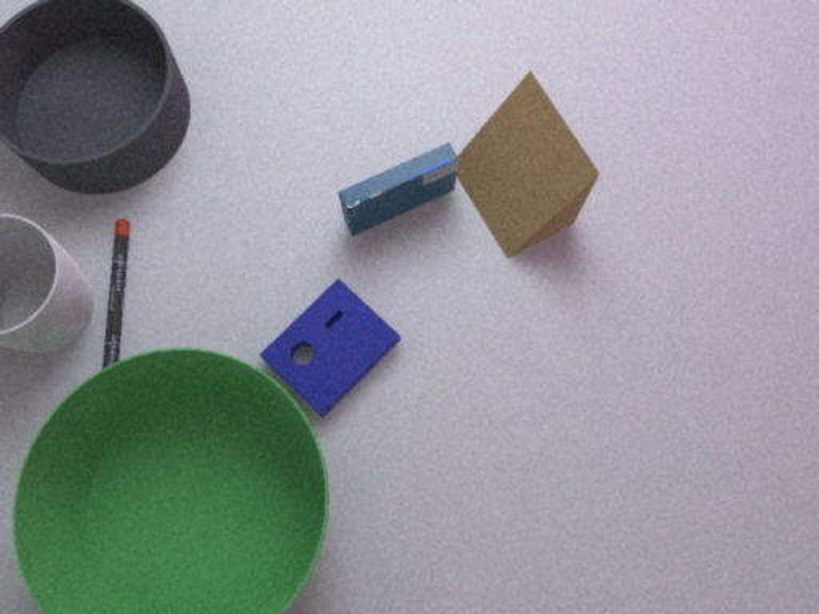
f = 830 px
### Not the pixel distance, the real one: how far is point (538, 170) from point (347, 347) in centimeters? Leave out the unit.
16.8

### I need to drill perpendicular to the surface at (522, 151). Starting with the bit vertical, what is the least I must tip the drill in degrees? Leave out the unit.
57

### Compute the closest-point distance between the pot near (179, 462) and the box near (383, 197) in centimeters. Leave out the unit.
11.8

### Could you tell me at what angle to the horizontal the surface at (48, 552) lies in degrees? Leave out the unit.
81

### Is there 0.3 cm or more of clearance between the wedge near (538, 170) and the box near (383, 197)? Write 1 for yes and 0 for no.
1

